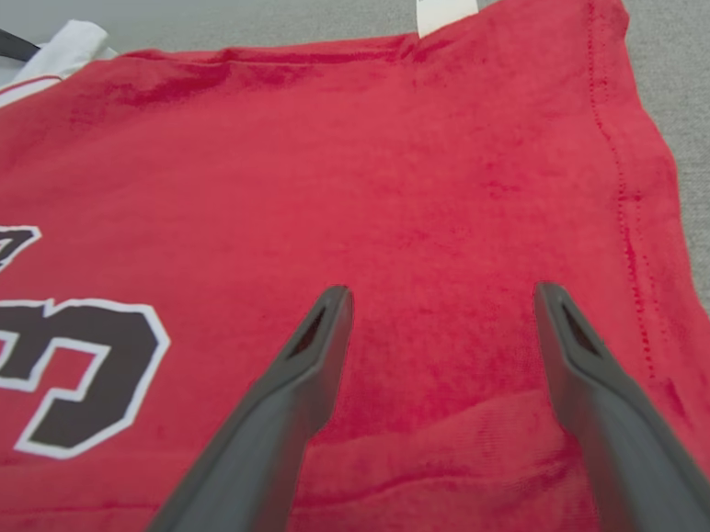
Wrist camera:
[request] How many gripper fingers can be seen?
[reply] Two gripper fingers can be seen.
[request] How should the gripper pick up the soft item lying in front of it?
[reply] Pinch a fold and lift gently
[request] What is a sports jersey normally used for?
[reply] It is normally worn by players or fans to show their team.
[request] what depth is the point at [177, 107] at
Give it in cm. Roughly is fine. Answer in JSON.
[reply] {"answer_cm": 21}
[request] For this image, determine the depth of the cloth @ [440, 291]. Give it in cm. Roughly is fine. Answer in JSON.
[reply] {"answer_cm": 12}
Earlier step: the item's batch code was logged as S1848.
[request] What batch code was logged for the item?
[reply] The batch code logged was S1848.
